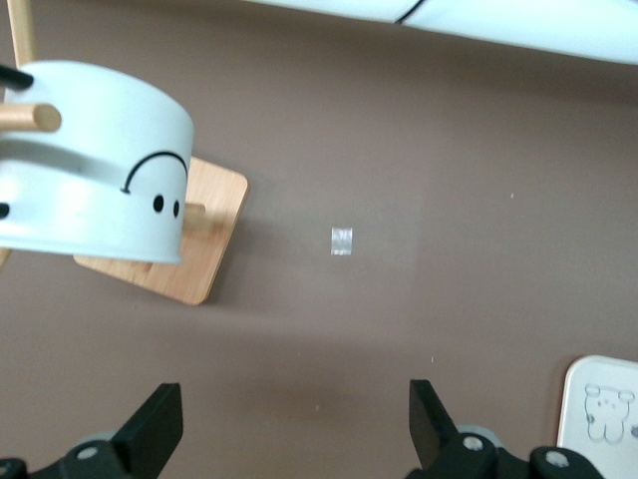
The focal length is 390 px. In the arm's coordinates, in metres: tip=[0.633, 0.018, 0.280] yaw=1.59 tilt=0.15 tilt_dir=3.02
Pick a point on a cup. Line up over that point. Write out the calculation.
Cup: pixel (93, 165)
Where the gripper would land: (309, 312)
Offset right in the picture ≈ -0.089 m
Offset up in the picture ≈ 0.100 m
Picture right, in the arm's axes = (cos(yaw), sin(yaw)) = (cos(1.59), sin(1.59)) = (-0.019, 1.000)
Picture up, in the arm's axes = (-sin(yaw), cos(yaw)) = (-1.000, -0.019)
Move = offset right × picture right + offset up × picture up = -0.089 × (-0.019, 1.000) + 0.100 × (-1.000, -0.019) = (-0.098, -0.091) m
New position = tip + move = (0.633, 0.018) + (-0.098, -0.091) = (0.535, -0.073) m
Length of the move = √((-0.098)² + (-0.091)²) = 0.134 m
Lined up already (within 0.02 m)? 0.134 ≥ 0.02, so no
